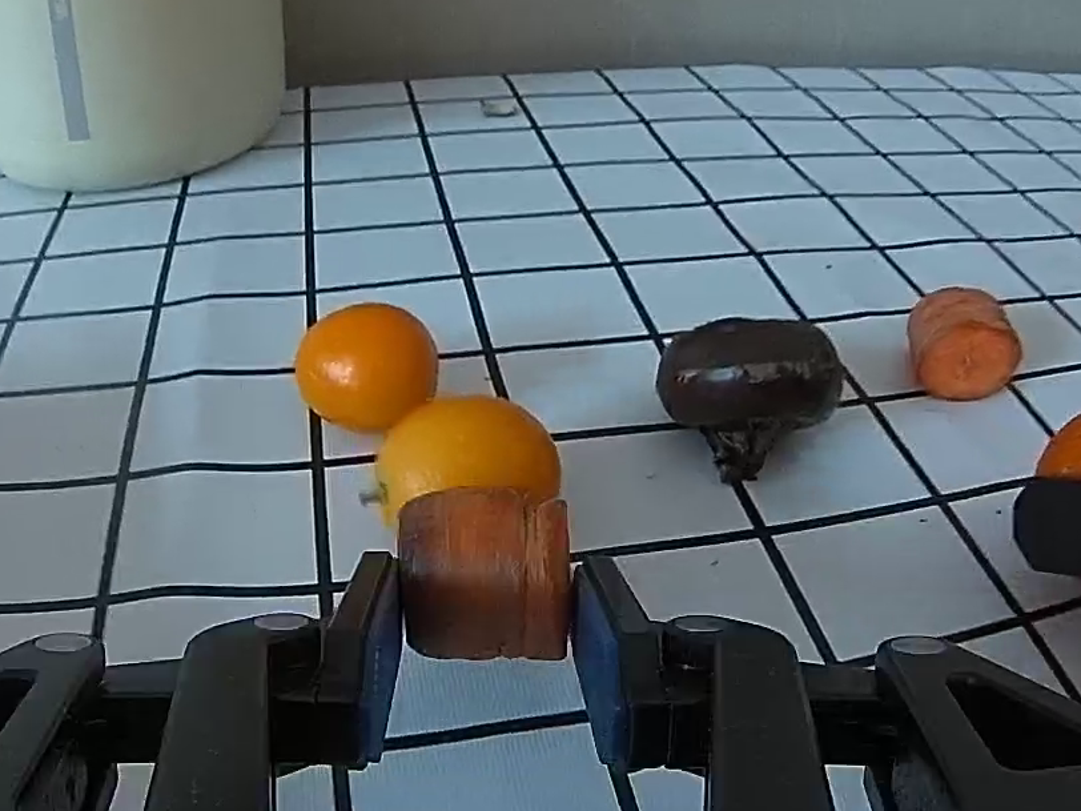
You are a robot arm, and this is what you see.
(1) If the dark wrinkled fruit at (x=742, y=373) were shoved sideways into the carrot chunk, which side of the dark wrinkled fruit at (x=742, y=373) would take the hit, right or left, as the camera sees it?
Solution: Left
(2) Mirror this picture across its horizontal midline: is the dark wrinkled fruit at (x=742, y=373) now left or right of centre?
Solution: Right
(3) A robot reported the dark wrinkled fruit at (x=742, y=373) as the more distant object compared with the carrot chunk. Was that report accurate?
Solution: Yes
